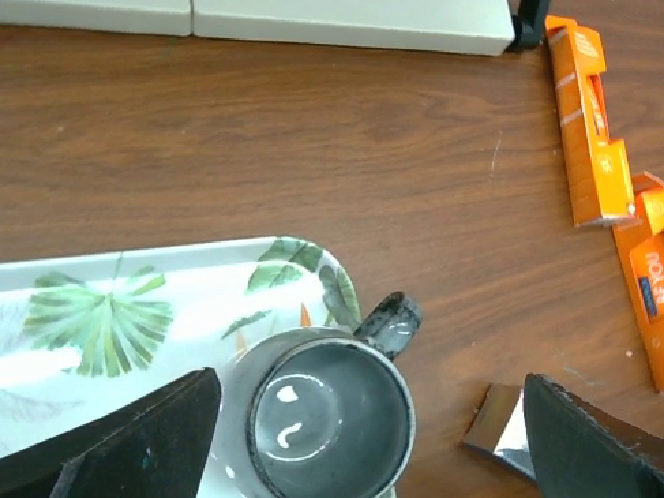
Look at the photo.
Q1. Turning the camera which way, right or left, would succeed in moving the orange box at pixel (597, 167) toward the centre of the frame?
A1. right

Q2. If the tray at pixel (97, 329) were pushed sideways toward the image's middle, would it go left or right?
A2. right

